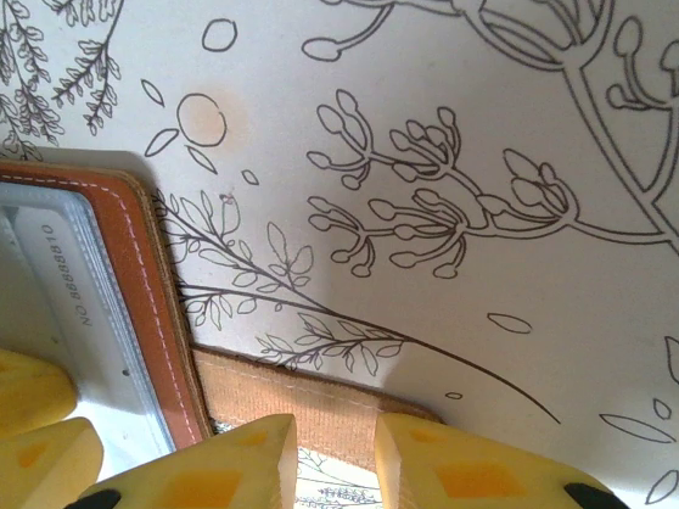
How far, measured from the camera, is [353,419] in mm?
99

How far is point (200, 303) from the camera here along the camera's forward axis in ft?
0.320

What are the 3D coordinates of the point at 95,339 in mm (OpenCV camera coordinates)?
(-54, 19, 103)

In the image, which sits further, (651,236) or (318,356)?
(318,356)

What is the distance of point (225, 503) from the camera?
67mm

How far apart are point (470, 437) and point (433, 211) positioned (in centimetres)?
3.8

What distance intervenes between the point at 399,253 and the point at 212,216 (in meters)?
0.034

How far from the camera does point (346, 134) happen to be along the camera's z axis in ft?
0.227

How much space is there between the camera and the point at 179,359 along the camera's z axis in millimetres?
101

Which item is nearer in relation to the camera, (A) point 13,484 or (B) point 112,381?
(A) point 13,484

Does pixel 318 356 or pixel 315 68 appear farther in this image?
pixel 318 356

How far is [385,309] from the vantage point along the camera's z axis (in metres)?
0.083

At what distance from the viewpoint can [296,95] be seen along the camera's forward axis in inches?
2.71

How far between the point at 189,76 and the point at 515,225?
0.054m

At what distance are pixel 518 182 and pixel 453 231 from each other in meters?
0.012

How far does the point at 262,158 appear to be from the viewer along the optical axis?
0.076 metres

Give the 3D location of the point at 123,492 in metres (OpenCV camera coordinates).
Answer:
(-0.029, 0.032, 0.063)
